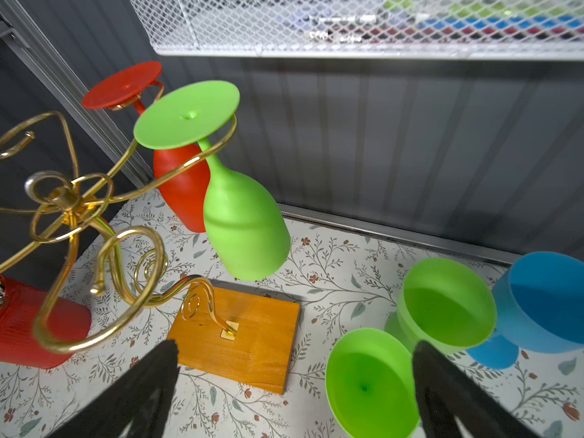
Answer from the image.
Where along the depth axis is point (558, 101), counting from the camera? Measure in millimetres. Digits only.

250

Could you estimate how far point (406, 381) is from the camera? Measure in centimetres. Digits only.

23.4

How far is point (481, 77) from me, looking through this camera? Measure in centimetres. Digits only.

25.8

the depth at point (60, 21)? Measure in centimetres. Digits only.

41.4

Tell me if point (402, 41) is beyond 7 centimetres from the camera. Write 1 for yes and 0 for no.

1

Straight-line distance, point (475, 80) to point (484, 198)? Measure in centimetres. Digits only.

18.4

